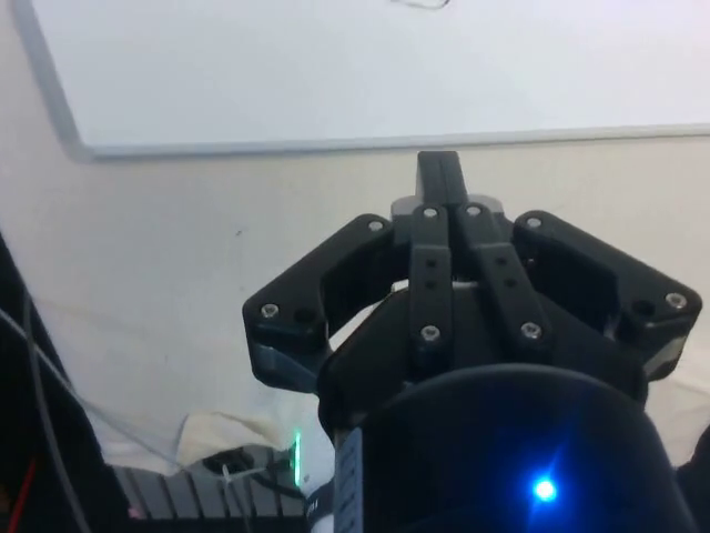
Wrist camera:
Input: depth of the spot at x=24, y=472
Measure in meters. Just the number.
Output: 1.099
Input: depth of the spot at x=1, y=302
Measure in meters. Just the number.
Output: 0.742
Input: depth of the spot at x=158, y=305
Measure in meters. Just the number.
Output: 0.712
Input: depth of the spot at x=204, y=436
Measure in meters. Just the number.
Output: 0.861
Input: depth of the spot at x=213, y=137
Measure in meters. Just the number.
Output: 0.564
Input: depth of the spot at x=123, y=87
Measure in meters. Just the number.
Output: 0.530
